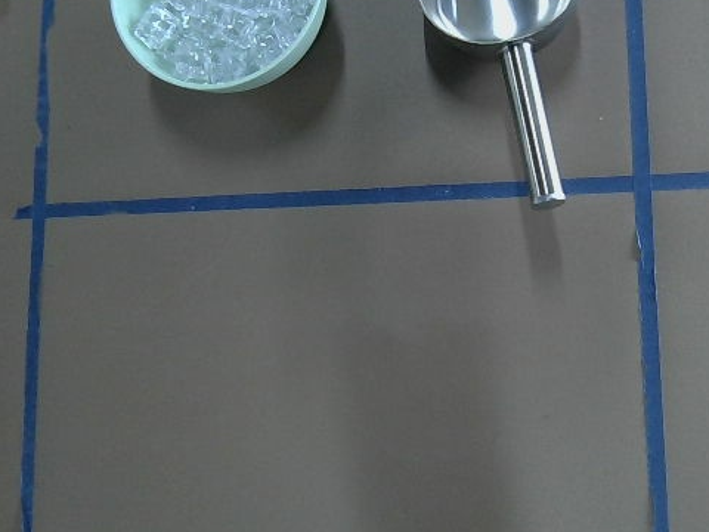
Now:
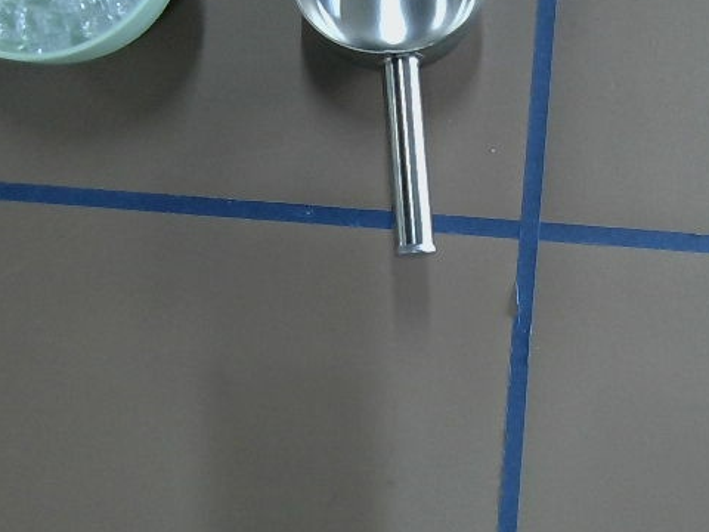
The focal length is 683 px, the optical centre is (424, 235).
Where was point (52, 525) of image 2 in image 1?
[260, 476]
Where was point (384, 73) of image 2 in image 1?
[503, 59]
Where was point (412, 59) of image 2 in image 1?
[526, 45]
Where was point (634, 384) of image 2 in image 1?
out of view
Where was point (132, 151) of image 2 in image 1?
[296, 158]
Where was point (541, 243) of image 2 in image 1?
[654, 192]
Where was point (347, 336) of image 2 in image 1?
[492, 292]
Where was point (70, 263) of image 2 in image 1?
[255, 256]
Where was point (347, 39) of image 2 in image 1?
[468, 38]
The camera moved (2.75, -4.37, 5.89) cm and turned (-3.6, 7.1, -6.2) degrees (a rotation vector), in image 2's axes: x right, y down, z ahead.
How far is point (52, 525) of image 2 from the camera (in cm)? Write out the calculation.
In image 1: (260, 476)
Lens distortion: small
Corrected for the turn = (260, 476) rotated by (3.6, -7.1, 6.2) degrees = (148, 413)
Disparity in y = 413 - 525 = -112 px
Pixels from centre = 413 - 235 = 178 px
Depth = (focal length * move down - pixels from centre * move ahead) / disparity = (683 * (-4.37) - 178 * 5.89) / (-112) = (-2984.71 - 1048.42) / (-112) = -4033.13 / (-112) = 36.0 cm
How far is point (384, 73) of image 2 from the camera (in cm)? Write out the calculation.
In image 1: (503, 59)
Lens distortion: small
Corrected for the turn = (503, 59) rotated by (3.6, -7.1, 6.2) degrees = (440, 19)
Disparity in x = 440 - 384 = 56 px
Pixels from centre = 440 - 424 = 16 px
Depth = (focal length * move right - pixels from centre * move ahead) / disparity = (683 * 2.75 - 16 * 5.89) / 56 = (1878.25 - 94.24) / 56 = 1784.01 / 56 = 31.9 cm
